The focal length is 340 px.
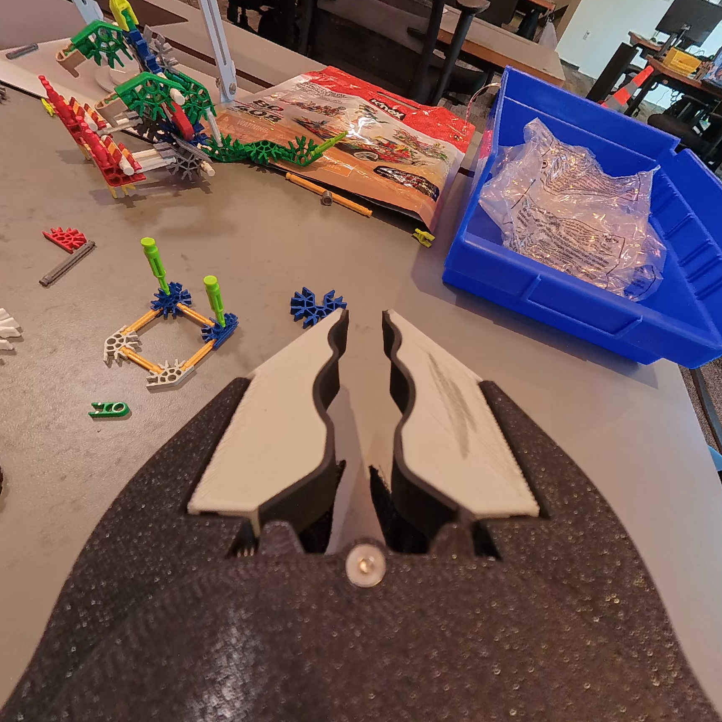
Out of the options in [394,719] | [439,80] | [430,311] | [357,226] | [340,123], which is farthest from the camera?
[439,80]

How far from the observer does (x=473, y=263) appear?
9.25 inches

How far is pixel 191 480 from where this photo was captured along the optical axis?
0.228 feet

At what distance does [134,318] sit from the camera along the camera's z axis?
193mm

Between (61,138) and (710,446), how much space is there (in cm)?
192.8

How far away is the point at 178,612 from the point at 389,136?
1.552ft

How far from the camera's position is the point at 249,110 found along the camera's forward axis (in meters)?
0.340

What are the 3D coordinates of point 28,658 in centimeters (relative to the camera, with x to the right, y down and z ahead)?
(-10.7, 9.5, 11.5)

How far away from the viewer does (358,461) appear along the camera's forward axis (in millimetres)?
177

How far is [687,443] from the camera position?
23.9 centimetres

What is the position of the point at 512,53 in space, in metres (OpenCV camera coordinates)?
(0.596, -1.212, 1.268)

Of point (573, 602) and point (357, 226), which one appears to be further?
point (357, 226)

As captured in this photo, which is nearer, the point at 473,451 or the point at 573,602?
the point at 573,602

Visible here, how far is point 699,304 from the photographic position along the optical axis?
253 mm

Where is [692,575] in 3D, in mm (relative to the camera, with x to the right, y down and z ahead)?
(180, 116, 184)

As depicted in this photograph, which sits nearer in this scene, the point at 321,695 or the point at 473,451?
the point at 321,695

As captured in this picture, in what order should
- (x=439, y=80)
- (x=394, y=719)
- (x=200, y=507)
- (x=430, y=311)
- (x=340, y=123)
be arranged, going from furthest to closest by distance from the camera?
(x=439, y=80), (x=340, y=123), (x=430, y=311), (x=200, y=507), (x=394, y=719)

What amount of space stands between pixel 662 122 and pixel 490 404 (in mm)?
4103

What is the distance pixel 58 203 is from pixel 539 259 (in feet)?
1.148

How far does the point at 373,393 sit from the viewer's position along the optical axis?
202mm

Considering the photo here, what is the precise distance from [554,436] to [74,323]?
0.941 ft

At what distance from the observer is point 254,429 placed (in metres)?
0.080

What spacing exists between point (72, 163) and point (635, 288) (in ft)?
1.521
